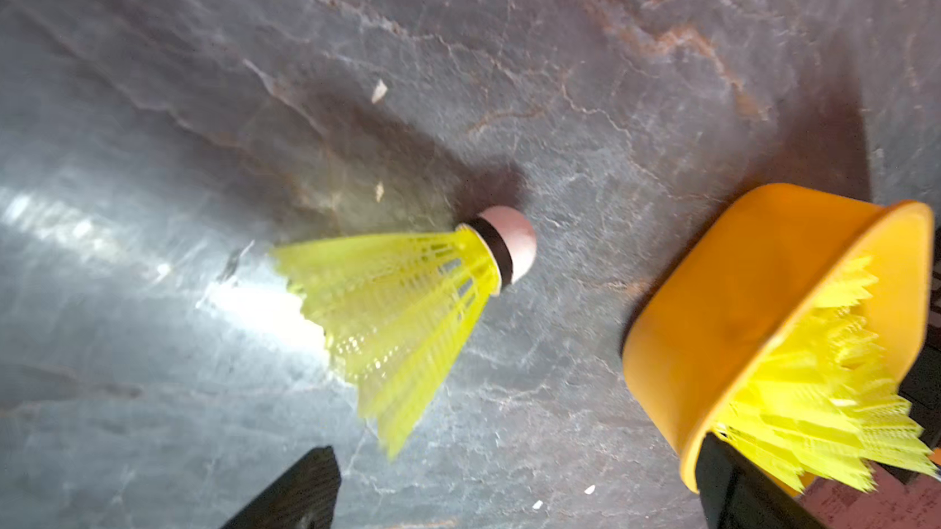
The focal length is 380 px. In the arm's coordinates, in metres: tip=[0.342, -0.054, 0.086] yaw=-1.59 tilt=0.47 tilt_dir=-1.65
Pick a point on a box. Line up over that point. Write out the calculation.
Box: at (731, 312)
Going straight down, the gripper lands at: (437, 301)
Offset right in the image ≈ 0.119 m
Offset up in the image ≈ -0.015 m
Image right, in the arm's axes = (cos(yaw), sin(yaw)) = (cos(-1.59), sin(-1.59)) = (-0.019, -1.000)
Image up, in the arm's axes = (-sin(yaw), cos(yaw)) = (1.000, -0.019)
Move = offset right * image right + offset up * image up = 0.119 * (-0.019, -1.000) + (-0.015) * (1.000, -0.019) = (-0.017, -0.119) m
Target = tip + move = (0.342, -0.054) + (-0.017, -0.119) = (0.325, -0.173) m
Length of the move = sqrt((-0.017)^2 + (-0.119)^2) = 0.120 m
Lined up already (within 0.02 m)? 0.120 >= 0.02, so no
